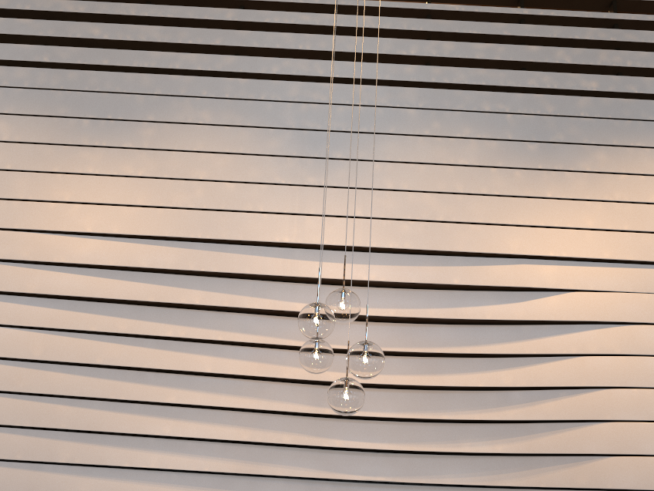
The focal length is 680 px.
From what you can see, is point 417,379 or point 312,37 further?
point 312,37

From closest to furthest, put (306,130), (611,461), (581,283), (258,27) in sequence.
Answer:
(611,461), (581,283), (306,130), (258,27)

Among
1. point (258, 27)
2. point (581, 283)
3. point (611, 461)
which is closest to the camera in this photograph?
point (611, 461)

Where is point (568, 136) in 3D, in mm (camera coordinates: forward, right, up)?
(4094, 1430, 640)

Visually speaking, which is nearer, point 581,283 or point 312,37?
point 581,283

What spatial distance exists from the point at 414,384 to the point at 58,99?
8.82ft

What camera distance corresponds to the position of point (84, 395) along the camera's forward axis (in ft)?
12.2

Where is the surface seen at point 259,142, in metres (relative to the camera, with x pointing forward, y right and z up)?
(4.08, -0.39, 0.59)

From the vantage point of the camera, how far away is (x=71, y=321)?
3.79m

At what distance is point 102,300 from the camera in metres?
3.87

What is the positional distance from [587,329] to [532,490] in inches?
37.5

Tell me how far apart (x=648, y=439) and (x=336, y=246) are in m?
1.97

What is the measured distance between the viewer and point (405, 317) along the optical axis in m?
3.83

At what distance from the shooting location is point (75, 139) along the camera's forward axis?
13.4 feet

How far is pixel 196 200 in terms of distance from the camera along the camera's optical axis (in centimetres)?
395

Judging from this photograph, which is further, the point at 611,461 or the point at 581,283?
the point at 581,283

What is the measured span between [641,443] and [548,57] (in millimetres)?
2354

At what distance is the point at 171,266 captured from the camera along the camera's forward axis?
3.84 metres

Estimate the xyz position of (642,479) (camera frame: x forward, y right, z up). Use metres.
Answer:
(3.35, 1.63, -1.20)

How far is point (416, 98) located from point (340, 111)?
0.46 meters

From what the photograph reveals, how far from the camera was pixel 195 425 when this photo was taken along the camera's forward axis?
379 centimetres

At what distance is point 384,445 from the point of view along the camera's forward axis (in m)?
3.89

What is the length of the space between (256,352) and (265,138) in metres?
1.25
